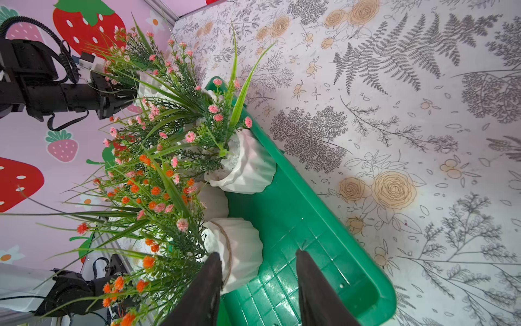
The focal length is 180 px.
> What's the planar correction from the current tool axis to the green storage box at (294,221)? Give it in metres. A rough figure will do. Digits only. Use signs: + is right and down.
(0.05, 0.10)
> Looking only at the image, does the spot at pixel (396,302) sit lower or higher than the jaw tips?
Lower.
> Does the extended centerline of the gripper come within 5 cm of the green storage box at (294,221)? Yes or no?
No.
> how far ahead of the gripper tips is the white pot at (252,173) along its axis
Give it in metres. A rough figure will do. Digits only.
0.15
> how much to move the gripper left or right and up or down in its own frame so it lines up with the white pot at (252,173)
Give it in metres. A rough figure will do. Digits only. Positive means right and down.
(-0.01, 0.04)
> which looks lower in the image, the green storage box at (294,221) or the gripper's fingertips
The gripper's fingertips.
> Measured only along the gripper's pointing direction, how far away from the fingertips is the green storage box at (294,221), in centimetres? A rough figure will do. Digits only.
13
